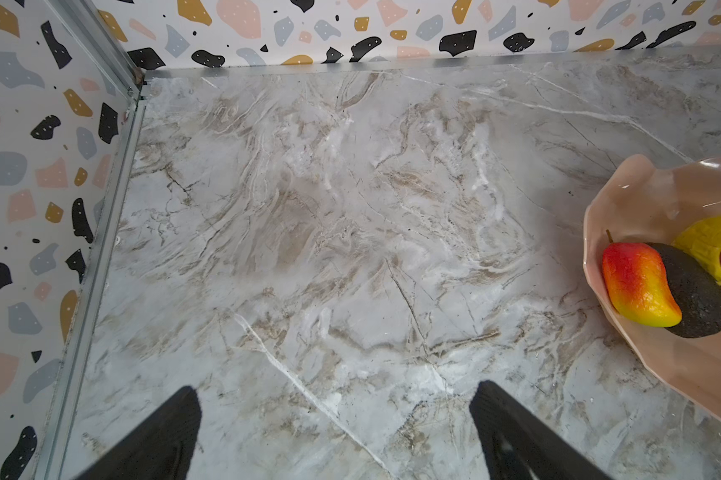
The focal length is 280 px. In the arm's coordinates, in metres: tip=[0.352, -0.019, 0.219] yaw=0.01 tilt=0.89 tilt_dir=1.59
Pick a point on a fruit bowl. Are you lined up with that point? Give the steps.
Fruit bowl: pixel (649, 202)
Spot straight below the gripper: (335, 383)
Offset right in the picture: about 0.338 m
Offset up in the picture: about 0.165 m
Picture right, in the arm's axes = (cos(yaw), sin(yaw)) = (cos(0.01), sin(0.01)) = (1.000, 0.010)
Picture up, in the arm's axes = (-sin(yaw), cos(yaw)) = (-0.010, 1.000)
Move = offset right * picture right + offset up * picture up = 0.338 * (1.000, 0.010) + 0.165 * (-0.010, 1.000) = (0.336, 0.168) m
Target = tip + move = (0.352, -0.019) + (0.336, 0.168) = (0.688, 0.149) m
Distance to move = sqrt(0.336^2 + 0.168^2) = 0.376 m
Lined up (within 0.02 m)? 0.376 >= 0.02, so no
